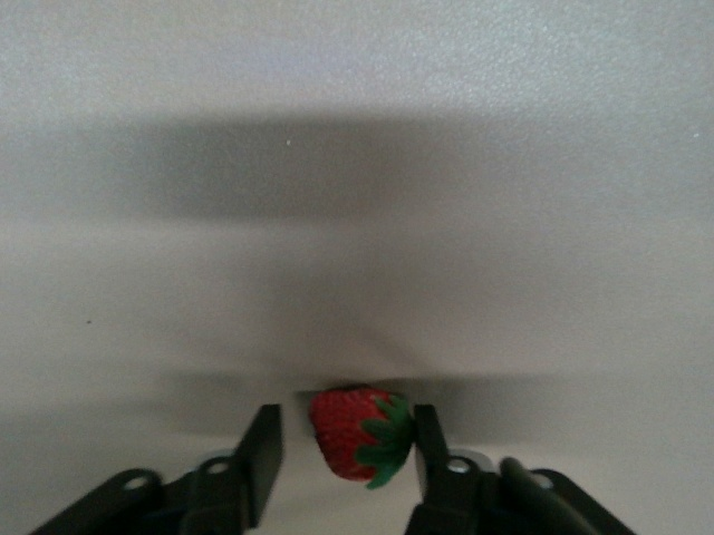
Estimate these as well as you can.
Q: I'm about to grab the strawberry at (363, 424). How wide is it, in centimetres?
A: around 3.3 cm
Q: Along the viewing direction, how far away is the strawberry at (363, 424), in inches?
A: around 5.6 in
